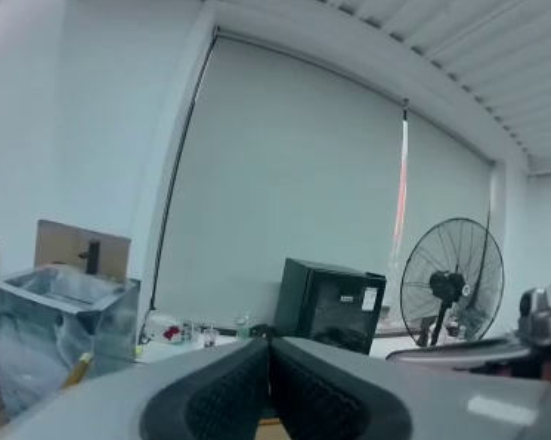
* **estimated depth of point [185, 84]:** 45.5 in
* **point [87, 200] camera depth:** 39.3 in
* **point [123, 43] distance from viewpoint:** 41.5 in
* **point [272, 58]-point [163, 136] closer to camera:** point [163, 136]
